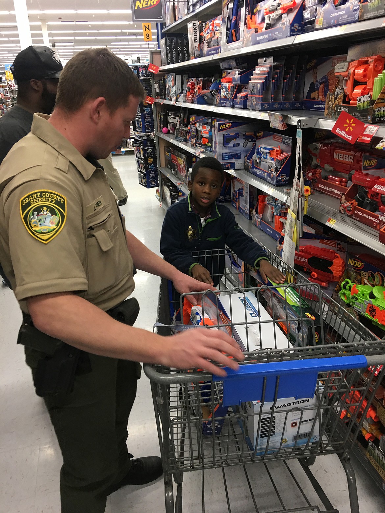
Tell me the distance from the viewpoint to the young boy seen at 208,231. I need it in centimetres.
approx. 192.8 cm
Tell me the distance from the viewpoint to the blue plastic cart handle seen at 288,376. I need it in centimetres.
approx. 94.9 cm
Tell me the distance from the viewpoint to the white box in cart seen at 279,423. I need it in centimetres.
approx. 113.0 cm
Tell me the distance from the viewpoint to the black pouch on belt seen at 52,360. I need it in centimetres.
approx. 110.8 cm
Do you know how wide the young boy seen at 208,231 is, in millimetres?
approx. 339 mm
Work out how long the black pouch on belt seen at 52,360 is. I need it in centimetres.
approx. 22.6 cm
